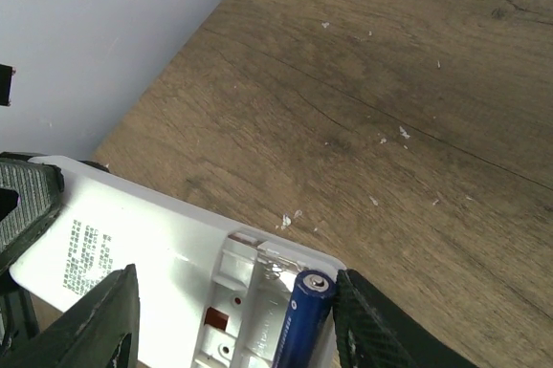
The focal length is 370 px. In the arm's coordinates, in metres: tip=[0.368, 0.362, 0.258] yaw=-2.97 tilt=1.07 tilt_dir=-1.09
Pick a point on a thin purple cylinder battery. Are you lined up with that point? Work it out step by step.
Thin purple cylinder battery: at (309, 306)
Going straight down, the gripper lands at: (265, 297)
Offset right in the picture: about 0.015 m
Offset up in the picture: about -0.005 m
Picture right, in the arm's axes = (cos(yaw), sin(yaw)) = (cos(-2.97), sin(-2.97)) = (-0.985, -0.171)
Picture up, in the arm's axes = (-sin(yaw), cos(yaw)) = (0.171, -0.985)
Move = offset right * picture right + offset up * picture up = 0.015 * (-0.985, -0.171) + (-0.005) * (0.171, -0.985) = (-0.016, 0.002) m
Target = tip + move = (0.368, 0.362) + (-0.016, 0.002) = (0.352, 0.364) m
Length of the move = sqrt((-0.016)^2 + 0.002^2) = 0.016 m
Lined up (within 0.02 m)? 0.016 < 0.02, so yes
